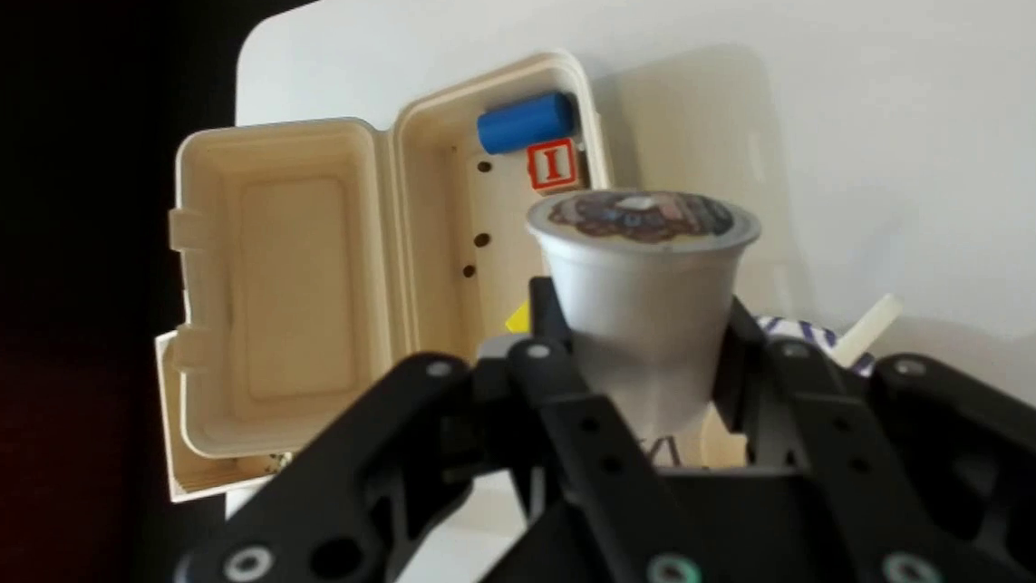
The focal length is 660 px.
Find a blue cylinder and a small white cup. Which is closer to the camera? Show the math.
Blue cylinder: pixel (537, 121), depth ≈ 44.4 cm
Small white cup: pixel (641, 248), depth ≈ 12.9 cm
Compare the depths: 12.9 < 44.4
Closer: small white cup
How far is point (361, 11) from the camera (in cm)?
57.5
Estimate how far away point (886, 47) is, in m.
0.381
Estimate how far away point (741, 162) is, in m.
0.413
